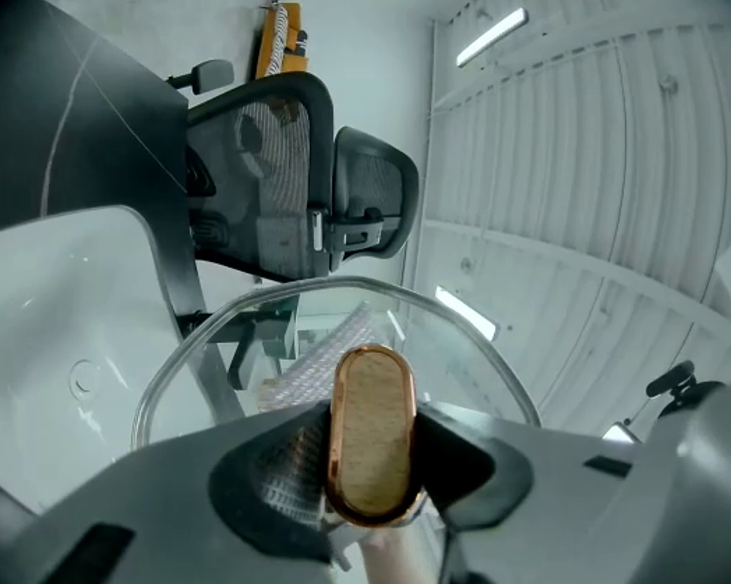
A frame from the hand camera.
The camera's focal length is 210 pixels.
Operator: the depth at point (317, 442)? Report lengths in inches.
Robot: ~3.0 inches
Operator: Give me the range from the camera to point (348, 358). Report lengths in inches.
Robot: ~3.8 inches
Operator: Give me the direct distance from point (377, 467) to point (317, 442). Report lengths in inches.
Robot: ~1.1 inches
